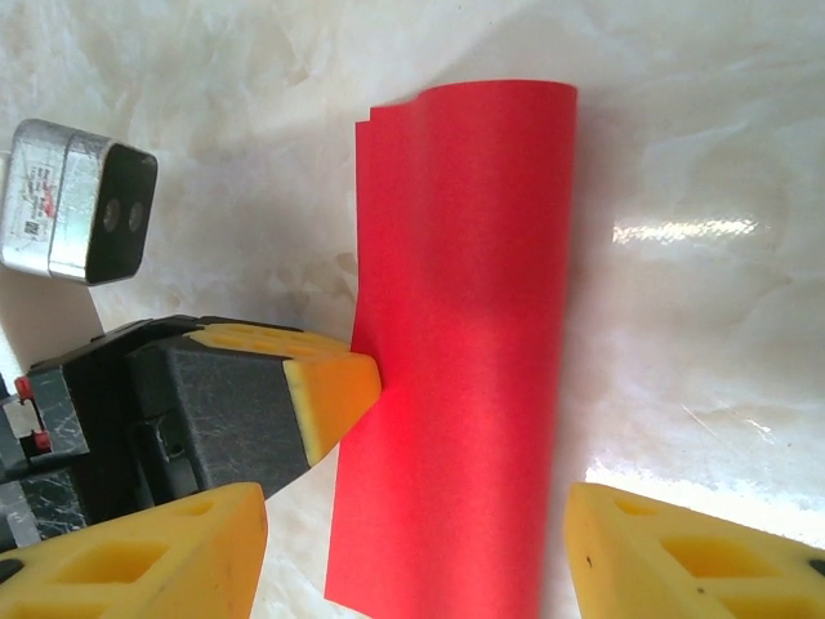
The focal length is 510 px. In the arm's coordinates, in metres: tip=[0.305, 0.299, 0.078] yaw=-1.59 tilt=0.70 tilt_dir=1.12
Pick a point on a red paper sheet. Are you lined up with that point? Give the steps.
Red paper sheet: pixel (465, 167)
Going straight down, the gripper lands at: (529, 423)
Error right in the image ≈ -0.014 m
Error up in the image ≈ 0.065 m
Image right, in the arm's axes = (cos(yaw), sin(yaw)) = (cos(-1.59), sin(-1.59)) = (-0.019, -1.000)
Image up, in the arm's axes = (-sin(yaw), cos(yaw)) = (1.000, -0.019)
Move = error right × image right + error up × image up = -0.014 × (-0.019, -1.000) + 0.065 × (1.000, -0.019) = (0.065, 0.013) m
Target = tip + move = (0.305, 0.299) + (0.065, 0.013) = (0.370, 0.312) m
Distance to move = √(0.065² + 0.013²) = 0.066 m
Lined up (within 0.02 m)? 0.066 ≥ 0.02, so no
